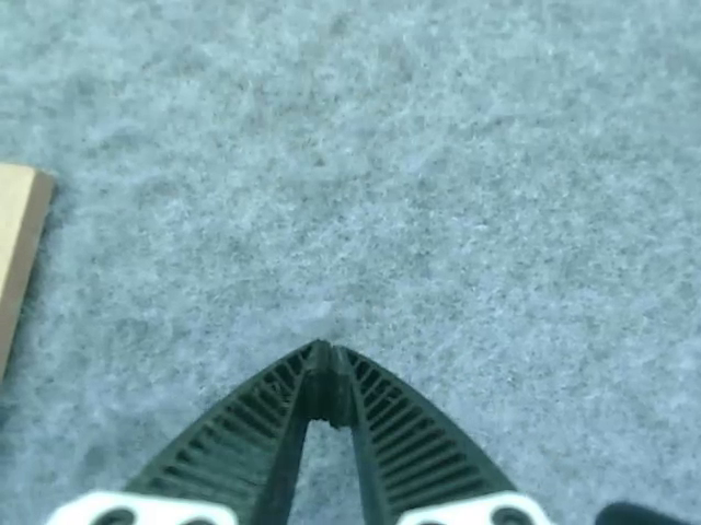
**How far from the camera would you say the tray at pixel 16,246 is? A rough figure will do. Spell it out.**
Five inches.

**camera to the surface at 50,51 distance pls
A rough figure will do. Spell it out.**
Six inches.

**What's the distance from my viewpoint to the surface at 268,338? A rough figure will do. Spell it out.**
Five inches.

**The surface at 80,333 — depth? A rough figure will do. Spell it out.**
Five inches.

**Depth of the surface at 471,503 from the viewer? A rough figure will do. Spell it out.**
Three inches.

